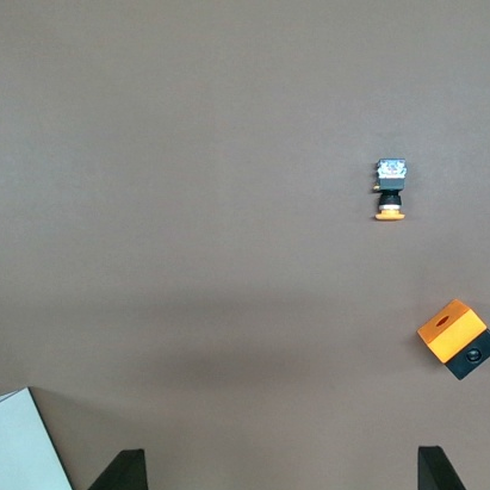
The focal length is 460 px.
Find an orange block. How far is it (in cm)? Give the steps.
Location: (451, 330)
Edges: (429, 348), (473, 311)
Size in the image = sqrt((473 - 429)^2 + (348 - 311)^2) = 57 px
Actual size: about 7.1 cm
Depth = focal length * actual size / size in the image = 460 * 7.1 / 57 = 57.3 cm
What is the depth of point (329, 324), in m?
0.66
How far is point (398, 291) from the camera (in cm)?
64.7
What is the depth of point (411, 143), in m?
0.61
